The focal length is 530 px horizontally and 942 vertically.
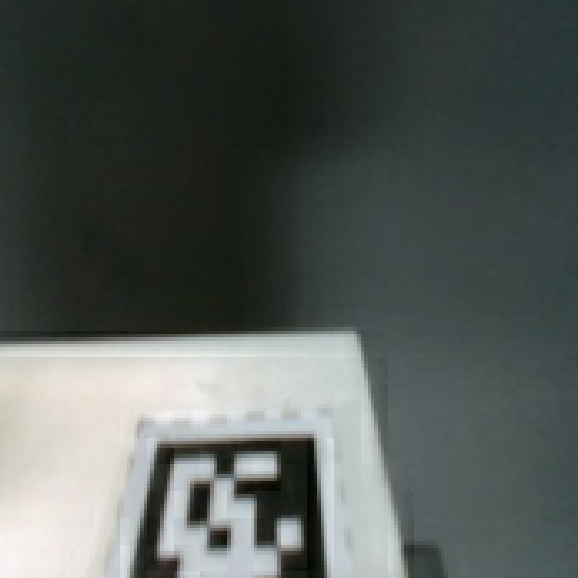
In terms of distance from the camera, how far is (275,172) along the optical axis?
11.9cm

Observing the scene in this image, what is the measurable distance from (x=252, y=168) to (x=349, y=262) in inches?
1.02

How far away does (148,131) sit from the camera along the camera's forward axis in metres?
0.12

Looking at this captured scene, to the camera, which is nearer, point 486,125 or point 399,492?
point 486,125

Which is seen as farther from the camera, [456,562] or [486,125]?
[456,562]

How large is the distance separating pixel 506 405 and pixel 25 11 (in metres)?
0.12

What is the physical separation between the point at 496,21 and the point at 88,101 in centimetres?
8.8

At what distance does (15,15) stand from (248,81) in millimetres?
49

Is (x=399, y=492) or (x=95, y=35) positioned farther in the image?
(x=399, y=492)

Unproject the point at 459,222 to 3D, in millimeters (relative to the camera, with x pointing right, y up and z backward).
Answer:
(39, 9, -122)

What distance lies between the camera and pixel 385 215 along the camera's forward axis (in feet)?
0.40

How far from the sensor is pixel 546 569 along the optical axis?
5.64 inches

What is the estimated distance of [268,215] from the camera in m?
0.12

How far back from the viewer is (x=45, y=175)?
0.389ft

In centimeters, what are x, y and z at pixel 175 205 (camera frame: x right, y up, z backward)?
(-2.6, 1.1, -12.1)

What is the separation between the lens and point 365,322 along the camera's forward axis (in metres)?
0.13

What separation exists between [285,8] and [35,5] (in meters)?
0.05

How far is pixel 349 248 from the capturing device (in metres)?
0.12

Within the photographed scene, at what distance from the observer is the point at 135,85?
0.12 m

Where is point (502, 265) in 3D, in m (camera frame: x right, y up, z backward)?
(0.050, 0.003, -0.125)

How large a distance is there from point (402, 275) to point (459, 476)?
3.6 cm
